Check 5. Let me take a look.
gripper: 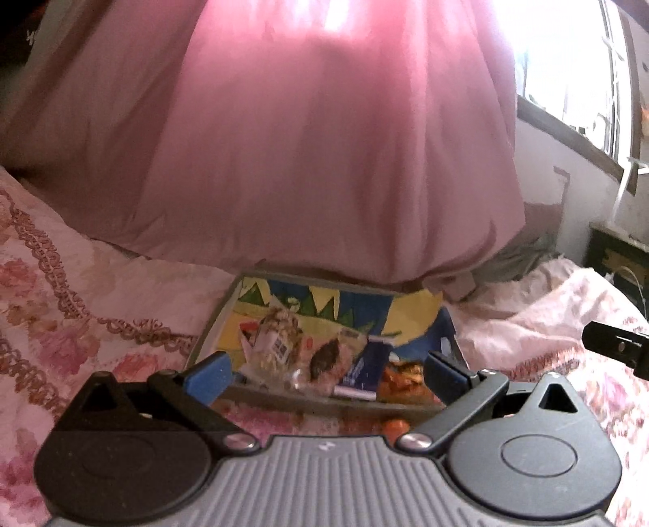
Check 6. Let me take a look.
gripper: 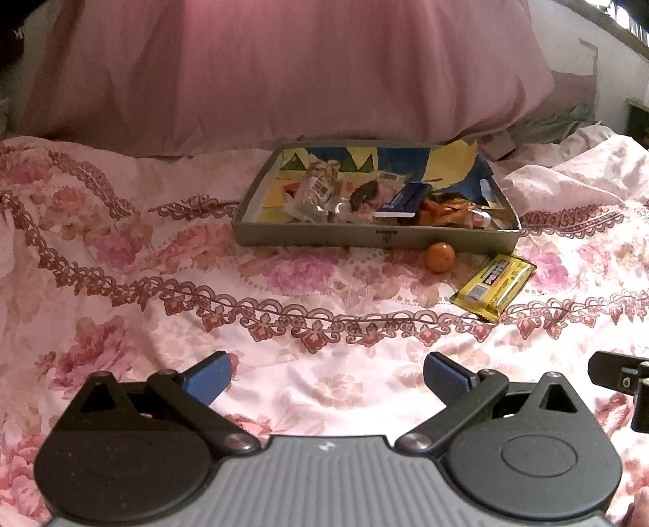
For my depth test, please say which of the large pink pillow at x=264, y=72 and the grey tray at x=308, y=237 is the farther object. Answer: the large pink pillow
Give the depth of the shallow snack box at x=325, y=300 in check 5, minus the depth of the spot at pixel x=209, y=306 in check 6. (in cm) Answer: 23.7 cm
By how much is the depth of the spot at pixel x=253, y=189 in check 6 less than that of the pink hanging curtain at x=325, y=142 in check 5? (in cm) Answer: 20.6 cm
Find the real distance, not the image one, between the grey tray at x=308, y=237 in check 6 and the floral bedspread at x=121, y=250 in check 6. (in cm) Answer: roughly 28.1 cm
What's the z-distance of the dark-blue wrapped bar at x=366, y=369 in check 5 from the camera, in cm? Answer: roughly 34.4 cm
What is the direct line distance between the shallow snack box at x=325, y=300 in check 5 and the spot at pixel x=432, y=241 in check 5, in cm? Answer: roughly 27.1 cm
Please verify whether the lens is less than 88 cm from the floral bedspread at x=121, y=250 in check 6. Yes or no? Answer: yes
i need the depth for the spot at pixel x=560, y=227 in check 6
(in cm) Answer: roughly 36.4 cm
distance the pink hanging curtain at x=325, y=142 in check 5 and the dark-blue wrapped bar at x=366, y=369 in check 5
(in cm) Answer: roughly 49.7 cm
